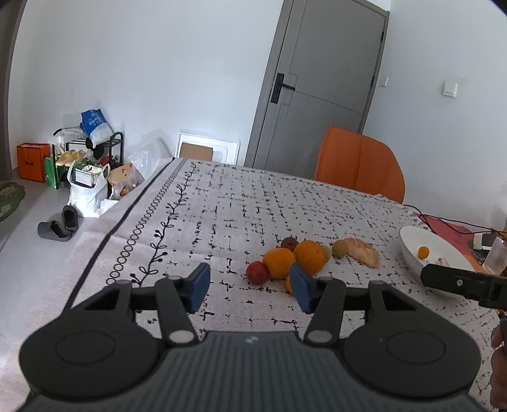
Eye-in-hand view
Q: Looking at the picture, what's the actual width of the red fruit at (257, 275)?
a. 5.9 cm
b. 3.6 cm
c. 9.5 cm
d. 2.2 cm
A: d
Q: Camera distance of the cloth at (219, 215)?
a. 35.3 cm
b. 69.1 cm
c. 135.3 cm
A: a
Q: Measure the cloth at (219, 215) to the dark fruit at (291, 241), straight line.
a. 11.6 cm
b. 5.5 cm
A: a
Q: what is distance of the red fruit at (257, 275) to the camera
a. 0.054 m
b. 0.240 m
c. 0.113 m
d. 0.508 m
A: b
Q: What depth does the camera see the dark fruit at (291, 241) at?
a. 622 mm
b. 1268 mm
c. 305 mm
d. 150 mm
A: c
